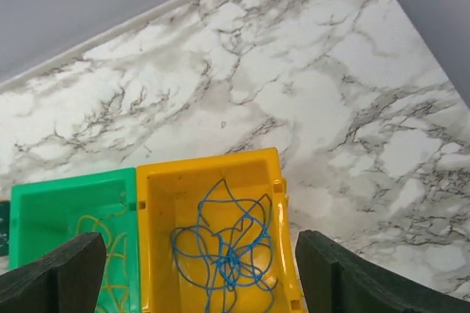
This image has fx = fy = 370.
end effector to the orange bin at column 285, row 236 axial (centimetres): 7.4
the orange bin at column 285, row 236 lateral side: right
